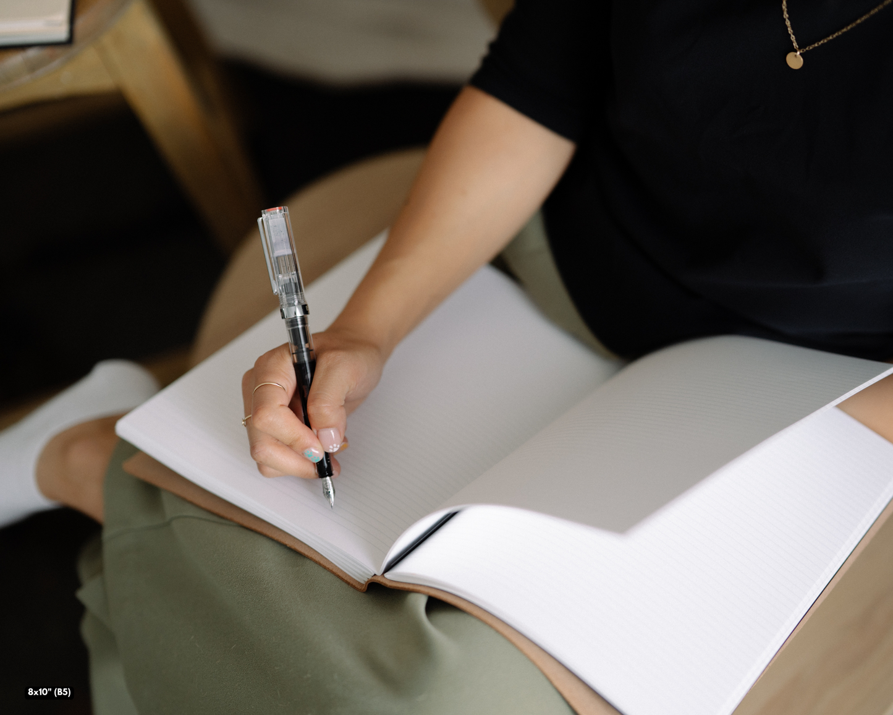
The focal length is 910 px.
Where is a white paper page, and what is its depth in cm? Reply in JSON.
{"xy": [400, 421], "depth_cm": 50.1}
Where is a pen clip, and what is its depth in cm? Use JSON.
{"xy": [267, 255], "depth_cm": 45.1}
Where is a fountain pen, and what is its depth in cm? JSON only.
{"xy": [292, 313], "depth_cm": 44.9}
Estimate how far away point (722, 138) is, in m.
0.44
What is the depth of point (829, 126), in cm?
40.7
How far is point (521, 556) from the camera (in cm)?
41.9
